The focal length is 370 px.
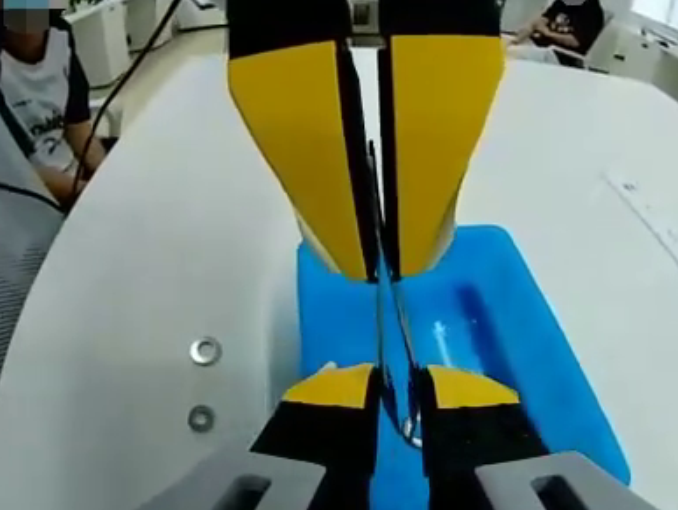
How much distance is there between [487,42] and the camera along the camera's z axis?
0.054 m

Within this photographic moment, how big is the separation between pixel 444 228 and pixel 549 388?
0.445 ft

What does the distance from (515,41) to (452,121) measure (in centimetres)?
241.1

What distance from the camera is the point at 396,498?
14.9 cm

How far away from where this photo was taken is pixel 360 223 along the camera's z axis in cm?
7.3

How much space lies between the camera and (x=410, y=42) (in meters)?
0.057

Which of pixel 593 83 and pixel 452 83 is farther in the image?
pixel 593 83

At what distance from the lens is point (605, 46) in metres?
2.649

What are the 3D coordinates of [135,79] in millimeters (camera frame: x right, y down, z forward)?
(-1900, -1446, 2706)

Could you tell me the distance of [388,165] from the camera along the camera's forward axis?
0.069 meters

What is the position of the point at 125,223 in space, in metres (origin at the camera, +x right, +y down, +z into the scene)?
(-0.189, -0.020, 0.287)

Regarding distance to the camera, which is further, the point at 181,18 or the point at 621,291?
the point at 181,18

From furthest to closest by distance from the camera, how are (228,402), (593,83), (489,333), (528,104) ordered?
(593,83)
(528,104)
(489,333)
(228,402)

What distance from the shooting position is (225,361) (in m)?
0.205

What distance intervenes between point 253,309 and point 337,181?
0.590ft

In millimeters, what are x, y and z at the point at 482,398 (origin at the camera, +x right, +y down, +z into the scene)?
(34, 37, 84)

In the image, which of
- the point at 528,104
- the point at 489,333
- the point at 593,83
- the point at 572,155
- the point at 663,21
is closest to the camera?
the point at 489,333

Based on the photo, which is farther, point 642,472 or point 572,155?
point 572,155

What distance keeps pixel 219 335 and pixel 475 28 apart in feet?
0.693

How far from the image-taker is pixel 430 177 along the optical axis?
66 mm

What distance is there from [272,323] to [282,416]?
14.5cm

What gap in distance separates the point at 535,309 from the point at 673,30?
5833 millimetres

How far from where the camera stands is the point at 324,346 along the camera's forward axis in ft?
0.688
